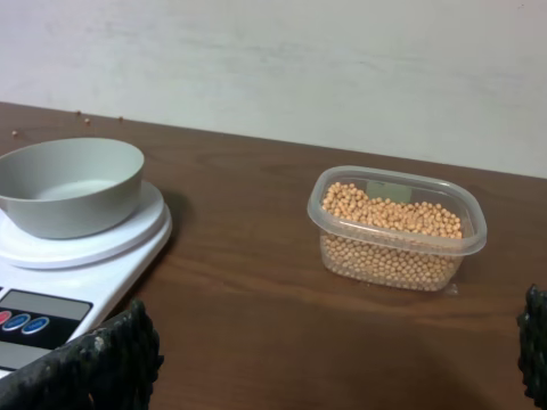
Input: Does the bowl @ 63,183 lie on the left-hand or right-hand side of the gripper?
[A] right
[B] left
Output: [B] left
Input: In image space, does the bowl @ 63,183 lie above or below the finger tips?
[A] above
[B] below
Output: [A] above
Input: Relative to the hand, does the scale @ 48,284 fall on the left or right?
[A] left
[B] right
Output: [A] left
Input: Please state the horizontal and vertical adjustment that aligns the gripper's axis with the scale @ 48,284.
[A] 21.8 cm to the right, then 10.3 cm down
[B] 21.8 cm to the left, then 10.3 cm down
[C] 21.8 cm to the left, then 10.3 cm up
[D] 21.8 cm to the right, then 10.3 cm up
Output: [B] 21.8 cm to the left, then 10.3 cm down
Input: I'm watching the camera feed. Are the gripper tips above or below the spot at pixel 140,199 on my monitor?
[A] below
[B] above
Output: [A] below
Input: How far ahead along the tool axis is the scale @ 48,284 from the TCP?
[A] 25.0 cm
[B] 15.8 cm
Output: [B] 15.8 cm
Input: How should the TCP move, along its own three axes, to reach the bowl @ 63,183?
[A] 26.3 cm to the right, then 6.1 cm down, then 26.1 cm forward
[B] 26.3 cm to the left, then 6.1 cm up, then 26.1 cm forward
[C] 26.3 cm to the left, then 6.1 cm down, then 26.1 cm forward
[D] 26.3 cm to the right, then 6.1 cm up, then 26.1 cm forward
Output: [C] 26.3 cm to the left, then 6.1 cm down, then 26.1 cm forward
